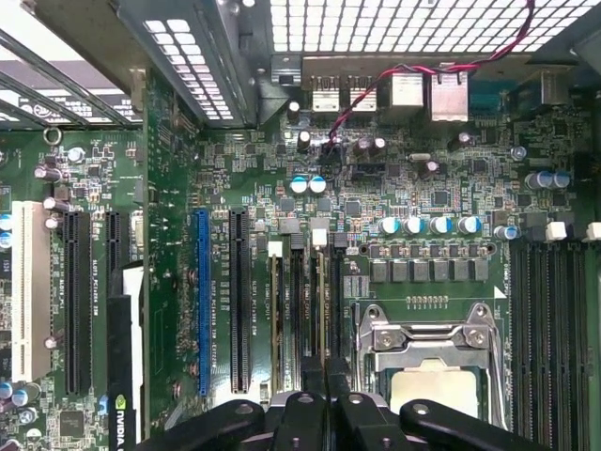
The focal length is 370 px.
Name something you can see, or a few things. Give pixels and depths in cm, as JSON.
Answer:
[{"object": "silver processor", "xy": [427, 385], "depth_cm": 18.3}]

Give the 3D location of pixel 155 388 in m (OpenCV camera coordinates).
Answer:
(-0.048, 0.053, 0.123)

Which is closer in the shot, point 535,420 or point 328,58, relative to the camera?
point 328,58

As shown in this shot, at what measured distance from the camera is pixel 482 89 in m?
0.183

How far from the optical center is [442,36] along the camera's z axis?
0.143 meters

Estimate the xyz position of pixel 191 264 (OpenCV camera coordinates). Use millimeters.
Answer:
(-48, 15, 166)

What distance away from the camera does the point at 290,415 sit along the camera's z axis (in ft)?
0.293

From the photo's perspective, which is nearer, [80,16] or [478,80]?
[80,16]

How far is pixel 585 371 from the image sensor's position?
189 mm

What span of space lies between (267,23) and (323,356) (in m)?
0.147

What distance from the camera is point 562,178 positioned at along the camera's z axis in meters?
0.185

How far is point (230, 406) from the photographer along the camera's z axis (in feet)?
0.307

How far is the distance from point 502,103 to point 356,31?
10.0 centimetres

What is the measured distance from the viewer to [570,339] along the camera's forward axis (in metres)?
0.190

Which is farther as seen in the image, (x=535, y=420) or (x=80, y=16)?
(x=535, y=420)

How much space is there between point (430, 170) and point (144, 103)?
13.0 cm

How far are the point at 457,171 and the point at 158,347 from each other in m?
0.163

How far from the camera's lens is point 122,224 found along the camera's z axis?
0.184 meters
